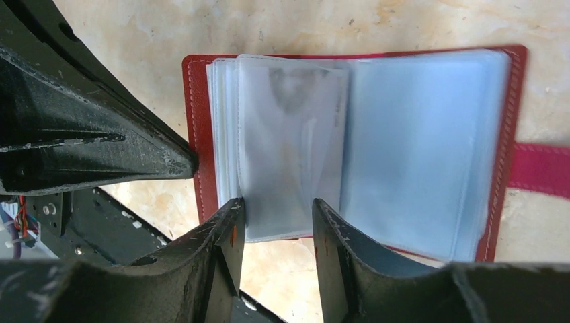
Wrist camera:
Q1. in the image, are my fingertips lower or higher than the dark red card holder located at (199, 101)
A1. Lower.

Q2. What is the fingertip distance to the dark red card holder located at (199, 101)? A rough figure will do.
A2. 6 cm.

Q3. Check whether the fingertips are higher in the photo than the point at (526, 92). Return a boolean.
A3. False.

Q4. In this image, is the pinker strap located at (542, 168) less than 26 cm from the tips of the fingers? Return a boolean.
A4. True

